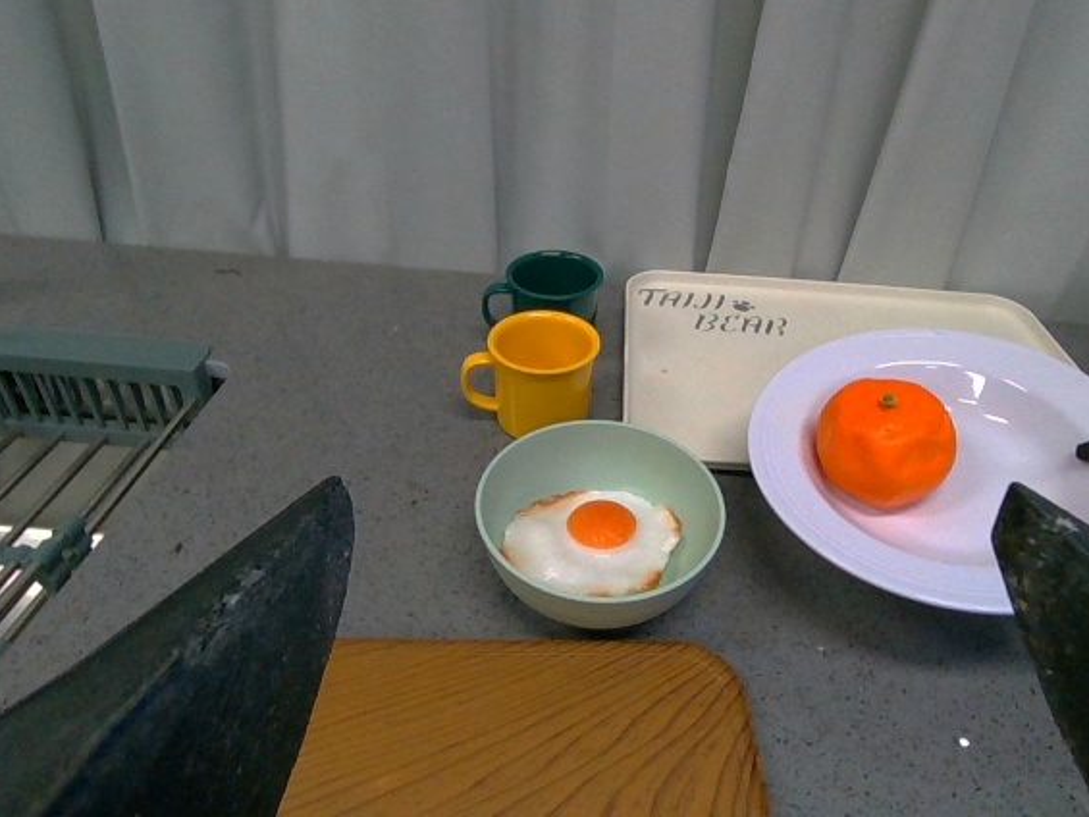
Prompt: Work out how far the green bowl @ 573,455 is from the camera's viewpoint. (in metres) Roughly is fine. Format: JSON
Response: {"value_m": 0.47}

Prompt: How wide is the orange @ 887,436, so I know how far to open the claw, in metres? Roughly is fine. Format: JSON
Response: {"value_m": 0.08}

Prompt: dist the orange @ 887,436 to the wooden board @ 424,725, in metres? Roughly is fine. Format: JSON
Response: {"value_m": 0.28}

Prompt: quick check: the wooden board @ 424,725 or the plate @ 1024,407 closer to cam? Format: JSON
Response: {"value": "wooden board"}

